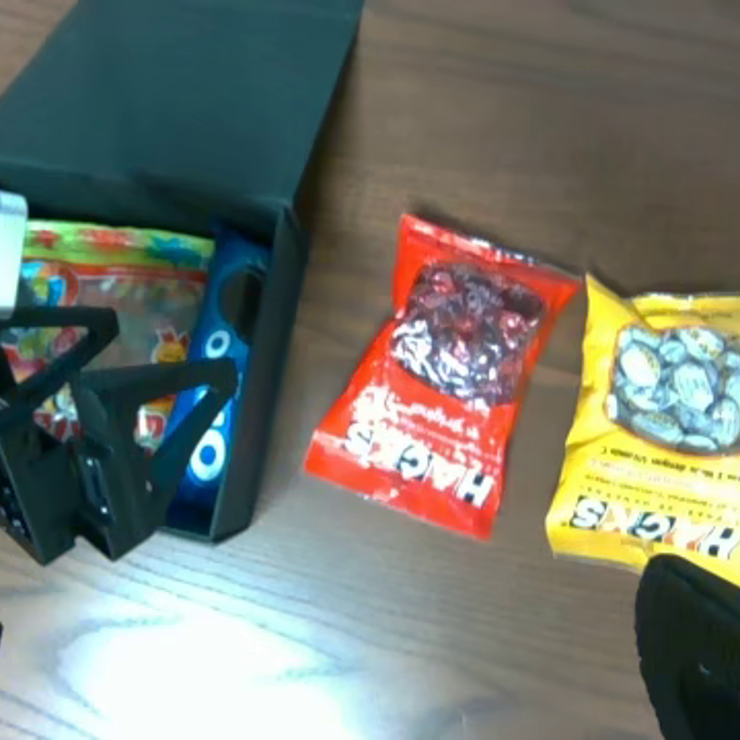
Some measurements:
If y grows downward from the top of the photo, does the red packet at (412, 438) have a smaller y than the lid?
Options: no | yes
no
Is 'go left' good advice for getting the gripper to the lid, judging by the camera view?
Options: no | yes
yes
Sliding the red packet at (412, 438) straight sideways in the image until it meets the lid, which direction would it travel: left or right?
Options: left | right
left
If pixels are streamed from the bottom row upward, does the lid arrive before the red packet at (412, 438)?
Options: yes | no
no
